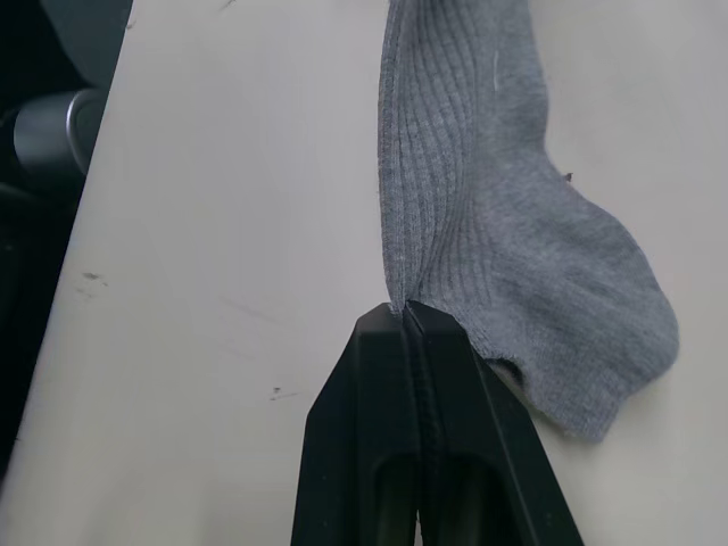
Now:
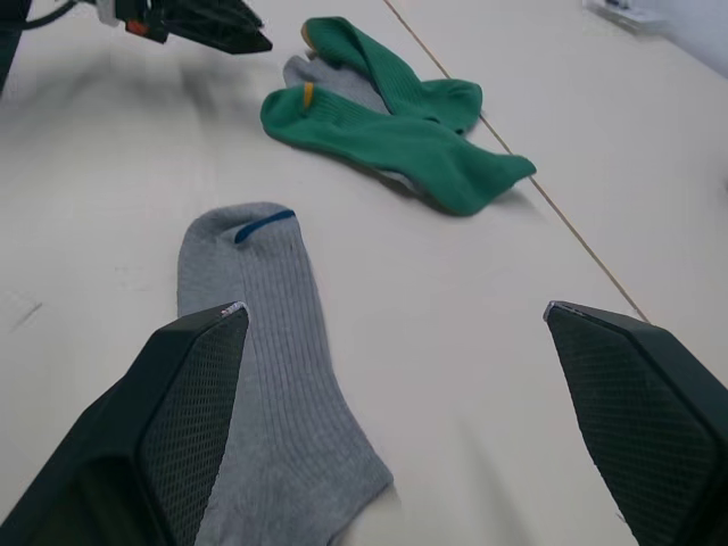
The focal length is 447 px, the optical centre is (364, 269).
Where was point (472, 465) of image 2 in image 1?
out of view
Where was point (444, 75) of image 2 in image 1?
out of view
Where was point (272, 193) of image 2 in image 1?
out of view
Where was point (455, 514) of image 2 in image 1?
out of view
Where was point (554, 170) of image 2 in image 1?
out of view
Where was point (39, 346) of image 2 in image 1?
[252, 33]
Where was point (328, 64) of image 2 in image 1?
out of view
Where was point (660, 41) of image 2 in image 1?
out of view
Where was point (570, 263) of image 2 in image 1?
out of view
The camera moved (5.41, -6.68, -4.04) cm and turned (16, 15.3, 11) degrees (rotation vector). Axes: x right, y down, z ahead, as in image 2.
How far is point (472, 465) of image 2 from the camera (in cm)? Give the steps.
Same point in image 1: out of view, so can't triangulate
Depth by eye: about 20.7 cm
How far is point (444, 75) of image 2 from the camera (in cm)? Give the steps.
Same point in image 1: out of view, so can't triangulate
Depth by eye: about 45.3 cm
